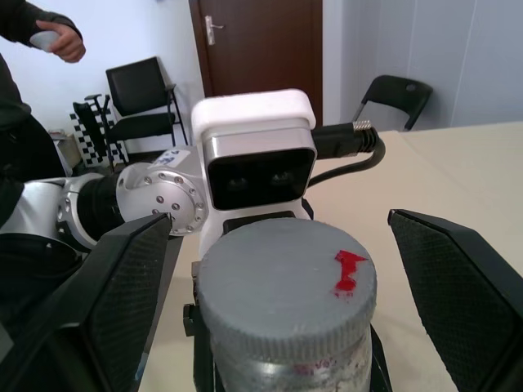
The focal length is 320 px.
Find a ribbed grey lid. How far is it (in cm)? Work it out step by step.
Position in the image: (273, 305)
Edges: (198, 290), (375, 290)
Span in the image = 375 − 198 = 177 px
True span ≈ 4.2 cm
Distance from the camera = focal length × true span / span in the image = 320 × 4.2 / 177 = 7.6 cm
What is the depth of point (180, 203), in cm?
22.4
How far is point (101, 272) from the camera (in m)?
0.064
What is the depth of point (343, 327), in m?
0.066
